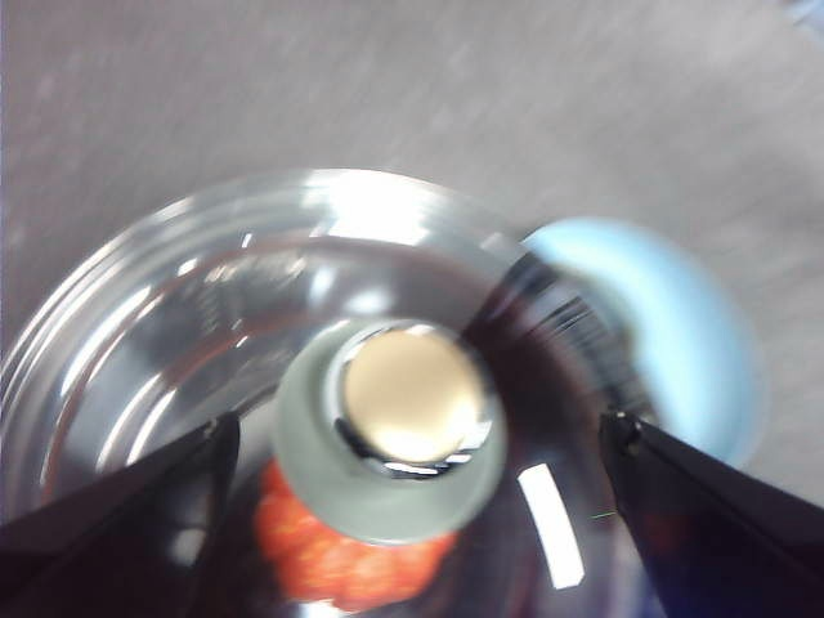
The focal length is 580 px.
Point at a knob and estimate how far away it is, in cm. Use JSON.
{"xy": [393, 430], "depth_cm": 15.2}
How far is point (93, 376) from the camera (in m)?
0.212
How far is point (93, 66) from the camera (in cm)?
41.8
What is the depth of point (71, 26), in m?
0.430
